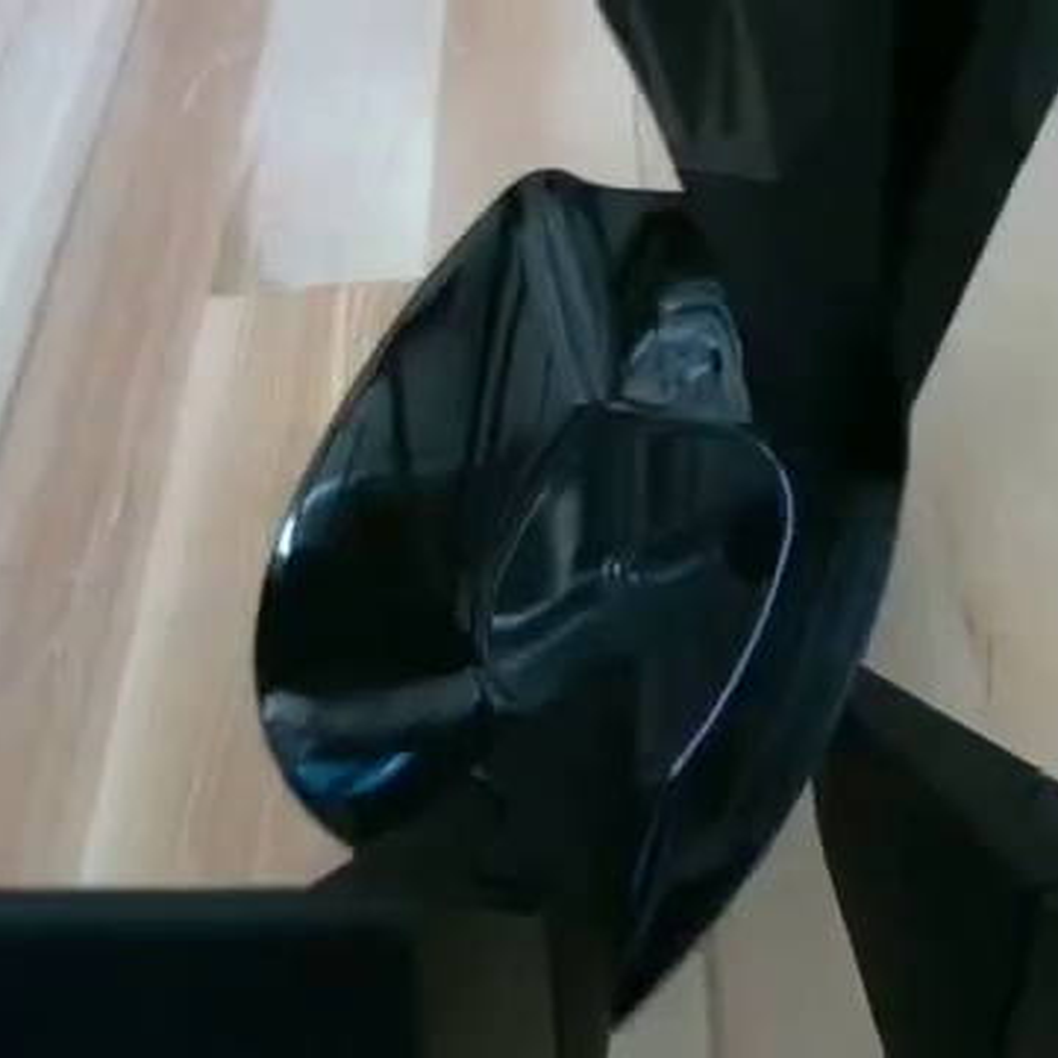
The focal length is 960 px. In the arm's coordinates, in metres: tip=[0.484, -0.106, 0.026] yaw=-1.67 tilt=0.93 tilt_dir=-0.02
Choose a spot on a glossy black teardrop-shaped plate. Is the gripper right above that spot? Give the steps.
Glossy black teardrop-shaped plate: pixel (533, 589)
Going straight down, the gripper lands at: (730, 705)
Error right in the picture ≈ -0.020 m
Error up in the picture ≈ 0.008 m
Picture right, in the arm's axes = (cos(yaw), sin(yaw)) = (cos(-1.67), sin(-1.67)) = (-0.099, -0.995)
Picture up, in the arm's axes = (-sin(yaw), cos(yaw)) = (0.995, -0.099)
Move = error right × picture right + error up × picture up = -0.020 × (-0.099, -0.995) + 0.008 × (0.995, -0.099) = (0.010, 0.019) m
New position = tip + move = (0.484, -0.106) + (0.010, 0.019) = (0.494, -0.087) m
Length of the move = √(0.010² + 0.019²) = 0.021 m
Lined up (within 0.02 m)? 0.021 ≥ 0.02, so no
